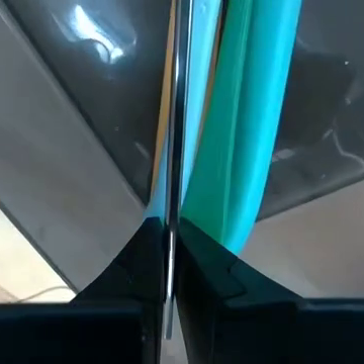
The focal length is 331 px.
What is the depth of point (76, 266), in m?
0.154
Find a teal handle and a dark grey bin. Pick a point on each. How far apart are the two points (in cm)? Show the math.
Teal handle: pixel (250, 111), depth ≈ 10.4 cm
Dark grey bin: pixel (51, 91), depth ≈ 11.8 cm
Difference in the image plane ≈ 6.7 cm
Depth difference = 11.8 - 10.4 = 1.4 cm
Distance = √(difference in the image plane² + depth difference²) = √(6.7² + 1.4²) = 6.8 cm
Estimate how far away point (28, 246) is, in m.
0.150
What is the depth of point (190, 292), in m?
0.079
